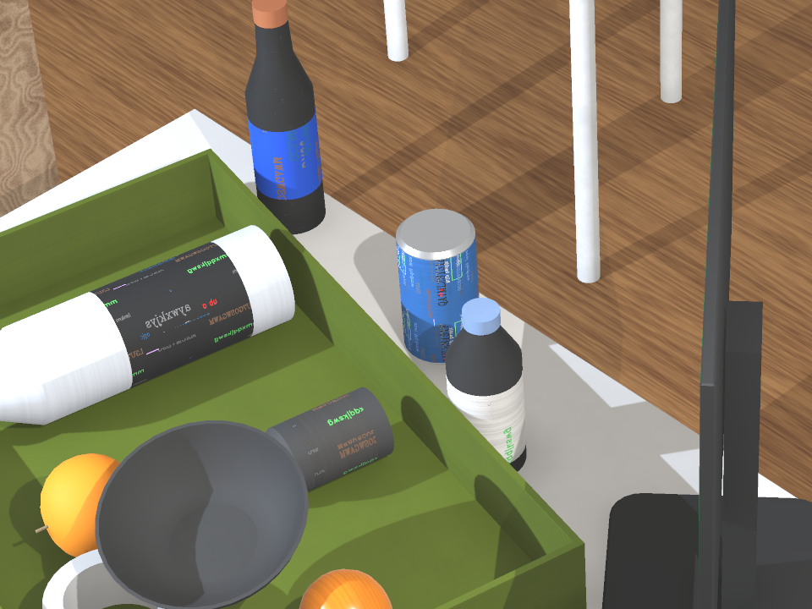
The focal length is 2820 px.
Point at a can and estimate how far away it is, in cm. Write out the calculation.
Location: (435, 279)
Opposite edges: (434, 209), (443, 364)
Size in pixels = sqrt((443 - 434)^2 + (364 - 209)^2) = 155 px
Actual size: about 13.4 cm
Distance from the camera = focal length * actual size / size in pixels = 2820 * 13.4 / 155 = 243.8 cm
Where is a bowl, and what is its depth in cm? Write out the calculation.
Location: (201, 515)
Opposite edges: (96, 514), (307, 514)
Size in pixels = 307 - 96 = 211 px
Actual size: about 16.1 cm
Distance from the camera = focal length * actual size / size in pixels = 2820 * 16.1 / 211 = 215.2 cm
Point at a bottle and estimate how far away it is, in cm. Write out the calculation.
Location: (337, 436)
Opposite edges: (293, 457), (386, 415)
Size in pixels = sqrt((386 - 293)^2 + (457 - 415)^2) = 102 px
Actual size: about 8.4 cm
Distance from the camera = focal length * actual size / size in pixels = 2820 * 8.4 / 102 = 232.2 cm
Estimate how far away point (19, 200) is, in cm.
300.0
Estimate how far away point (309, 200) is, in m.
2.518
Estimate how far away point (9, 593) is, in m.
2.208
